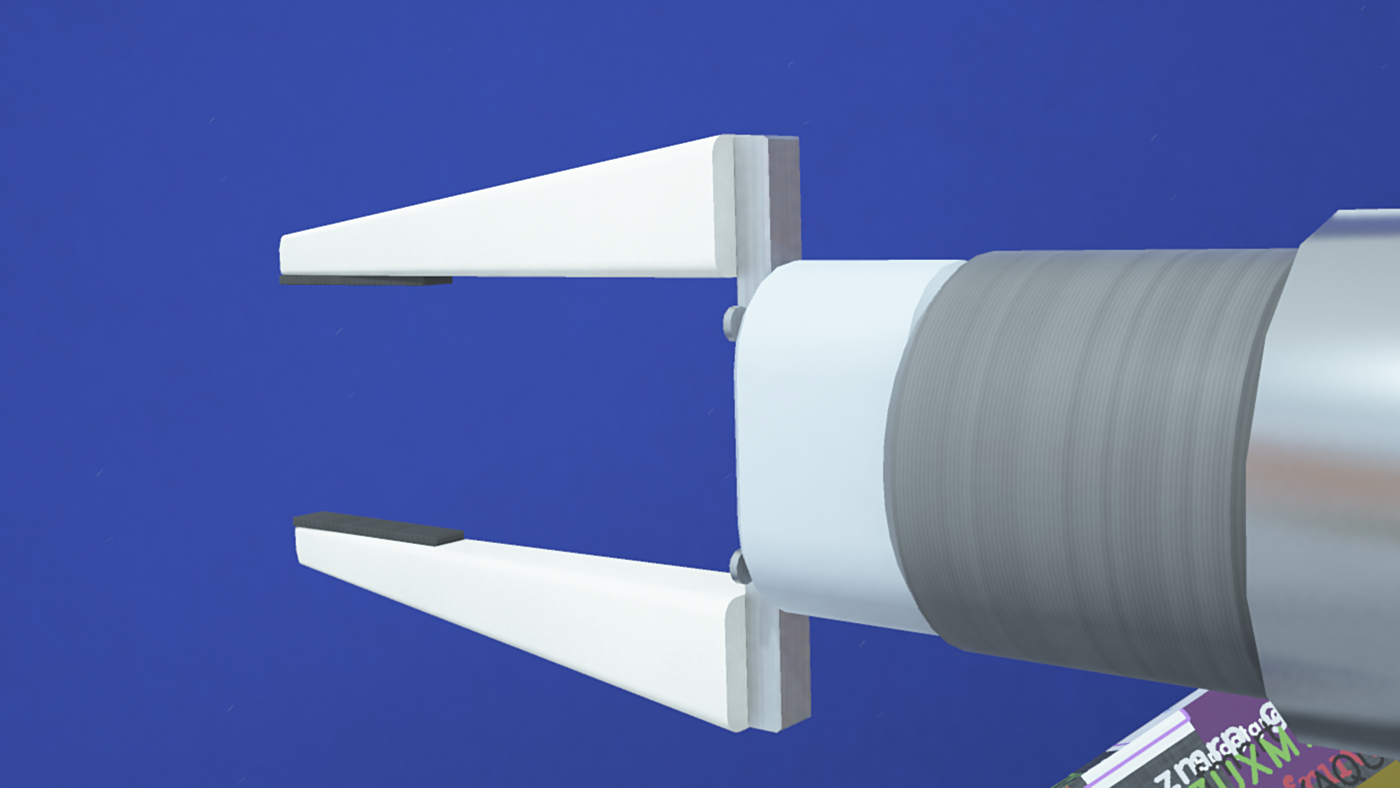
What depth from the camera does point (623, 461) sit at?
4.226 ft

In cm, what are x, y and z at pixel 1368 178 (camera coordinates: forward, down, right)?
(133.9, -17.6, 54.6)

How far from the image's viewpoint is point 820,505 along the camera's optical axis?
0.216 metres

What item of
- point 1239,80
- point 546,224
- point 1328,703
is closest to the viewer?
point 1328,703

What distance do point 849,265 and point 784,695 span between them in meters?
0.064

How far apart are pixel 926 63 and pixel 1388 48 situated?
38.5cm

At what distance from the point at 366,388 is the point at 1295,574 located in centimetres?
118.6

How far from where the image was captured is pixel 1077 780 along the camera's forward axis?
2.015 feet

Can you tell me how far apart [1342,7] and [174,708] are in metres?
1.101

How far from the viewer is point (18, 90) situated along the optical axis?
136.9cm

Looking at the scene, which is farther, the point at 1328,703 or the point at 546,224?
the point at 546,224

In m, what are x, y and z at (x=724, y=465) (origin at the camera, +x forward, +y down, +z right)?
(1.286, 0.056, 0.019)

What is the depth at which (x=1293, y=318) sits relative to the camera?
16.8cm

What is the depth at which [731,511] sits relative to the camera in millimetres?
1278

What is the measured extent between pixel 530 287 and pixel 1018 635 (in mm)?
1146

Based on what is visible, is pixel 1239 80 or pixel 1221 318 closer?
pixel 1221 318

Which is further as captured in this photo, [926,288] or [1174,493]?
[926,288]

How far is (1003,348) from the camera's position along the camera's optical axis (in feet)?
0.625

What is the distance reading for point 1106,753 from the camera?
633 mm

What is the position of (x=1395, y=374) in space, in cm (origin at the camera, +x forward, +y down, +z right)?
(15.9, -0.2, 6.8)

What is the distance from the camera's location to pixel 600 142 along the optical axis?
135.3 cm

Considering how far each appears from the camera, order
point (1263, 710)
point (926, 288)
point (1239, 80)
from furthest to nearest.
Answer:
point (1239, 80), point (1263, 710), point (926, 288)

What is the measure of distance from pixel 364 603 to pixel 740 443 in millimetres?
1084
